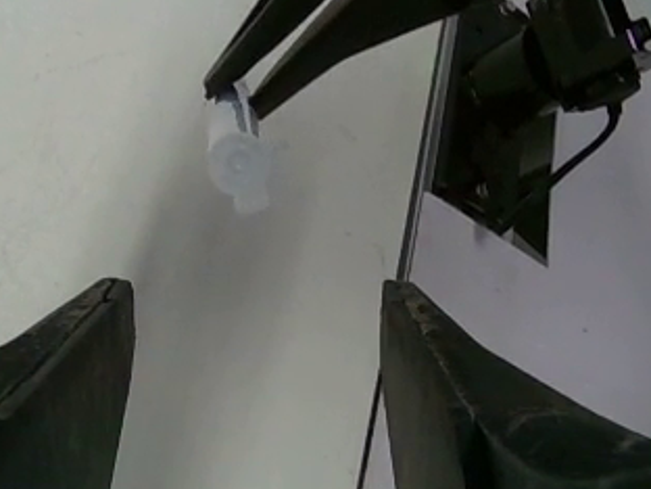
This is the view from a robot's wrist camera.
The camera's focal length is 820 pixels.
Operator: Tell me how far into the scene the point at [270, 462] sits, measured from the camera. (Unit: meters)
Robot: About 0.436 meters from the camera.
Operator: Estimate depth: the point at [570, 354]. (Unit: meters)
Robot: Looks like 0.601 meters.
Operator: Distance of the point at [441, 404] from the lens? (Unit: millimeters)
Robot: 89 millimeters.
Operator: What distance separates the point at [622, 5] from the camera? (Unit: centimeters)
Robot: 49.0 centimeters or so.
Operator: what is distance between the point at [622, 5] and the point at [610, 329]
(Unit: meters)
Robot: Straight line: 0.257 meters.
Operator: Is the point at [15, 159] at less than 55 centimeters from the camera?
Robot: Yep
